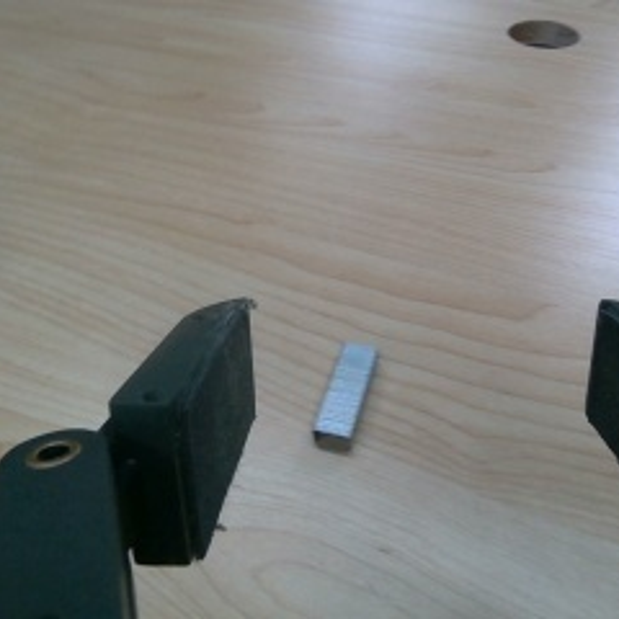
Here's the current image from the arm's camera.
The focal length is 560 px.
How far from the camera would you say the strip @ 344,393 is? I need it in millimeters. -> Approximately 184 mm
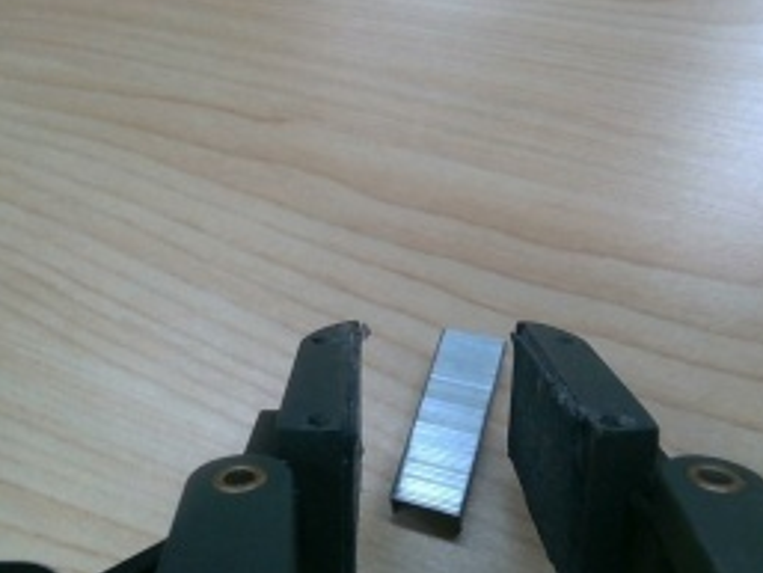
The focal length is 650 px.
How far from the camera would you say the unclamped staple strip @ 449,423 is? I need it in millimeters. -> Approximately 116 mm
